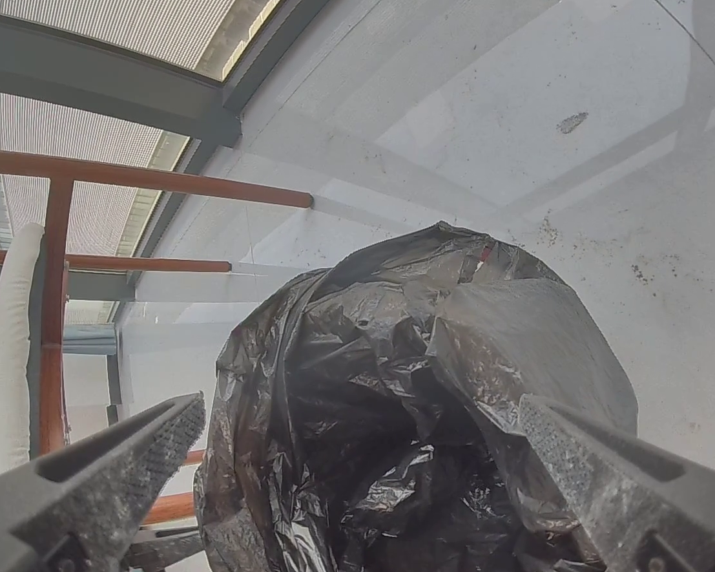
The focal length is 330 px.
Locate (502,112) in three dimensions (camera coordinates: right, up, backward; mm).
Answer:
(166, 193, -327)

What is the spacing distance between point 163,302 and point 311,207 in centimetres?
93.0

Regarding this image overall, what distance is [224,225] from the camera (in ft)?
2.678

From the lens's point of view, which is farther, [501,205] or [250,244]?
[250,244]

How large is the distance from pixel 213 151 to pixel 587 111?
0.940 m

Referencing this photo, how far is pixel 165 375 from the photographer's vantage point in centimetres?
118.7

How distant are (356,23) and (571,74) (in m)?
0.400

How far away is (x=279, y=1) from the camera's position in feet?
1.870

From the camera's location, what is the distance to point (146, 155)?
35.64 inches

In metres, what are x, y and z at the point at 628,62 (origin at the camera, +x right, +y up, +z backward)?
(0.271, 0.211, -0.225)

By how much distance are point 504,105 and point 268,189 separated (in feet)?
1.176

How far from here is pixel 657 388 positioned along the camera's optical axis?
0.775 ft

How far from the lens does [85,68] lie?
50.1 cm

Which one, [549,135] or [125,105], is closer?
[549,135]

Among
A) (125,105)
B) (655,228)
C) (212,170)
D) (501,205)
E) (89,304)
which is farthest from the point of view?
(89,304)

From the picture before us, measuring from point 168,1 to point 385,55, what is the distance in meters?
0.532

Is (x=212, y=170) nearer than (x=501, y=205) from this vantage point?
No

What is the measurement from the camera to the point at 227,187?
45.2 centimetres

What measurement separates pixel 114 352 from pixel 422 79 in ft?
7.781

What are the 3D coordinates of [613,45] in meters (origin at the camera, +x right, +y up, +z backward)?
(0.264, 0.235, -0.231)

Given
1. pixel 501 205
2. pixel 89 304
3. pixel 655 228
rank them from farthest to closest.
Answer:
pixel 89 304
pixel 501 205
pixel 655 228

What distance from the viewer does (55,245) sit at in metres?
0.321

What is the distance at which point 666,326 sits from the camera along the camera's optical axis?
232 millimetres
